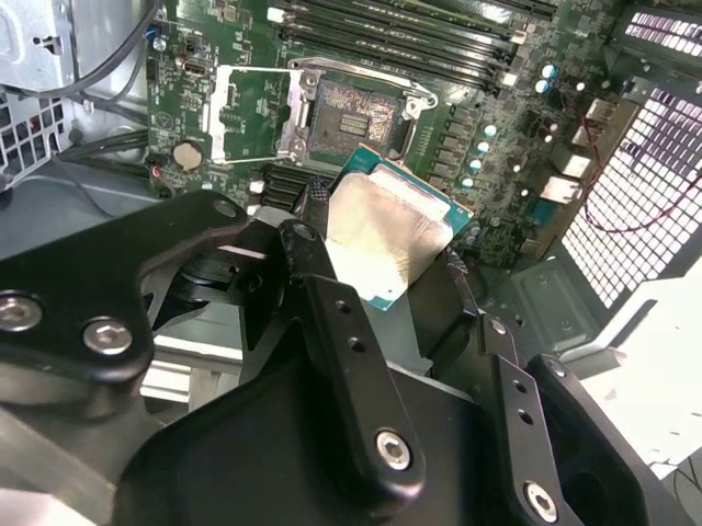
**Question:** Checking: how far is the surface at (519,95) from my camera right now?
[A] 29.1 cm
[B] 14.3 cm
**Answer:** A

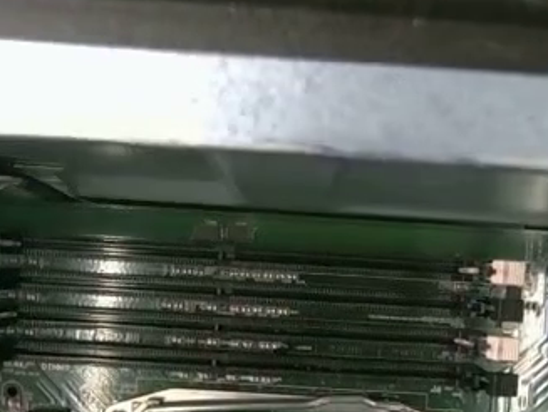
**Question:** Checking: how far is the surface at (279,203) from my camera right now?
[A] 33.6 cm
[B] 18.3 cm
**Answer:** B

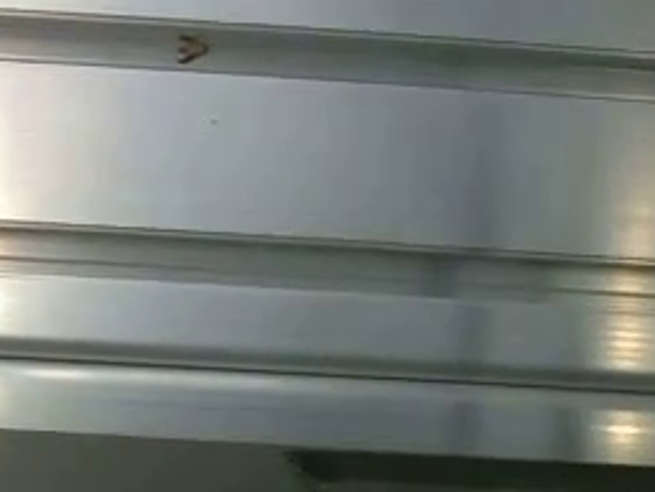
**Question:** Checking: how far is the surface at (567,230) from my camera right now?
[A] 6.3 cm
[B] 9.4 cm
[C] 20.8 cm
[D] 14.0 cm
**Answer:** C

